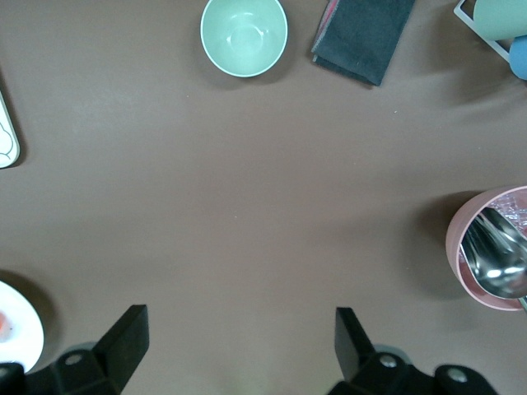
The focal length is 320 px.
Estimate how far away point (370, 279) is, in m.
0.578
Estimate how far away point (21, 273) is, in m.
0.580
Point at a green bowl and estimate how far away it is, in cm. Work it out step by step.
Pixel: (244, 32)
Opposite edges: (201, 38), (286, 38)
Span in the image = 286 − 201 = 85 px
Physical span ≈ 11.9 cm
Depth = focal length × physical span / span in the image = 320 × 11.9 / 85 = 44.8 cm
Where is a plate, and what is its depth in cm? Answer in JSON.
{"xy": [20, 324], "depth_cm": 59.1}
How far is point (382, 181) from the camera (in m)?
0.537
